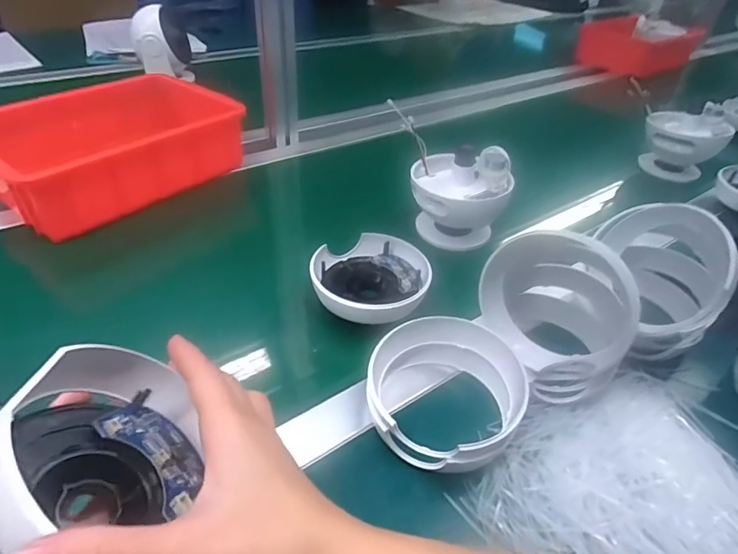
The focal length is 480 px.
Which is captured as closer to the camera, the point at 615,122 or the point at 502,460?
the point at 502,460

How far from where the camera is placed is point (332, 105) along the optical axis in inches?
79.75

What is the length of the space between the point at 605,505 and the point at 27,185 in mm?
584

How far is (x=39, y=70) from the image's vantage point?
944 mm

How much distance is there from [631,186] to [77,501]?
2.823ft

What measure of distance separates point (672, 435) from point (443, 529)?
0.196 metres

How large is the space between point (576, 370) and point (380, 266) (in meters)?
0.214

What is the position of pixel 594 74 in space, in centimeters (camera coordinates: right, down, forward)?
(56.1, -50.5, 119.3)

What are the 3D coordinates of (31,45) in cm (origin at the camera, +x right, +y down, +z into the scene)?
(-73.0, -50.1, 103.7)

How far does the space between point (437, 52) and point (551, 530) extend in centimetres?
183.9

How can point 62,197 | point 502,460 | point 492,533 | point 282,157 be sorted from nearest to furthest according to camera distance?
point 492,533, point 502,460, point 62,197, point 282,157

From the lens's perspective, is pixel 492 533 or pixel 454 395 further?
pixel 454 395

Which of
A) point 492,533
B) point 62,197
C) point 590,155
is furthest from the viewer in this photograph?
point 590,155

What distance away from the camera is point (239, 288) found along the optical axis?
85.6 centimetres

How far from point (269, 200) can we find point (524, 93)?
0.850 metres

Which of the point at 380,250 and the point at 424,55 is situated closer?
the point at 380,250

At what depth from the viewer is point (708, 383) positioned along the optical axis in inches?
16.97

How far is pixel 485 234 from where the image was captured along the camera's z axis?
0.587 metres

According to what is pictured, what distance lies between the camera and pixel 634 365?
1.429 feet

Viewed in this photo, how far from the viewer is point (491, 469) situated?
1.163ft

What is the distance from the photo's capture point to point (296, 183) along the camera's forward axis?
818 millimetres

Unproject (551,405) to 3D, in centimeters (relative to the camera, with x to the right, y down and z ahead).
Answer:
(15.3, 10.8, 40.2)

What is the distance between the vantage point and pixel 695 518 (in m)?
0.322
